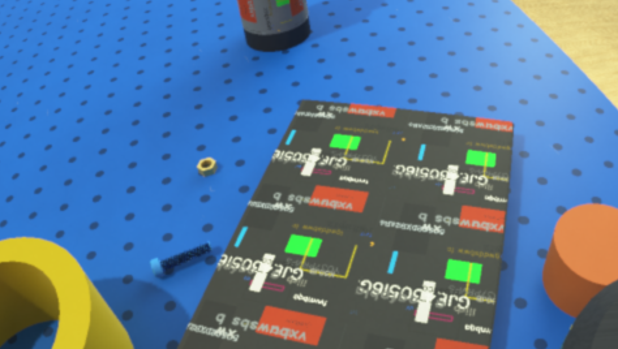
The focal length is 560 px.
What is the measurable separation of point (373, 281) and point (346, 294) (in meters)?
0.013

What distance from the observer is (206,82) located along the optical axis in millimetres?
386

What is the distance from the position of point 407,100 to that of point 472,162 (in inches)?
3.11

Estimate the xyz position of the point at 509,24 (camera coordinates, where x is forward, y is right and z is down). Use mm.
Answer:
(397, 150, -115)

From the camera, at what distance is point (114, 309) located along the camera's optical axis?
0.840 feet

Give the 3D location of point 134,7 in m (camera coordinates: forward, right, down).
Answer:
(0.505, -0.166, -0.160)

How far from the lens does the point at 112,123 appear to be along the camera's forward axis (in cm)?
36.8

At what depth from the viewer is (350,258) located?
0.797 feet

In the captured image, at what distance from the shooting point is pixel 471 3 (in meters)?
0.426

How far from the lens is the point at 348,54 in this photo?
38.9cm

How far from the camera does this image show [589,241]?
0.214m

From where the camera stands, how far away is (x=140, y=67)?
1.371 feet

